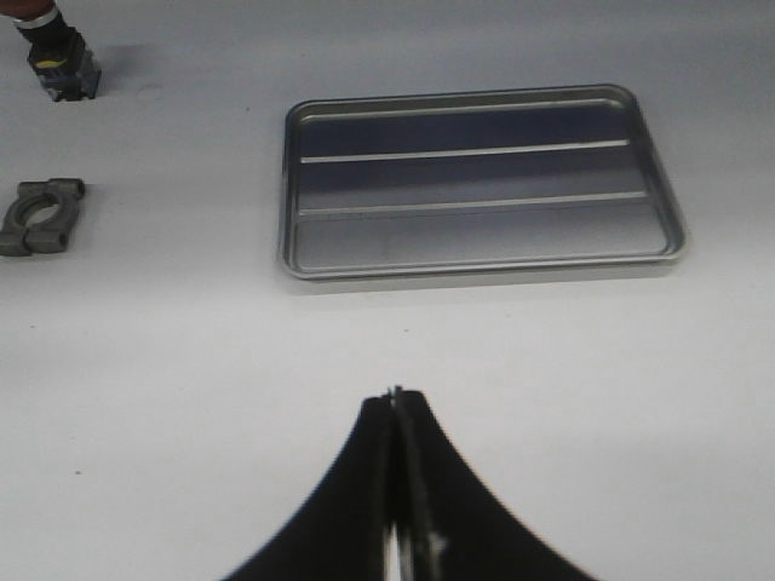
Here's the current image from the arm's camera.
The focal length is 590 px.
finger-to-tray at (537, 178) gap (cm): 29.2
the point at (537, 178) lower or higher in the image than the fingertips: higher
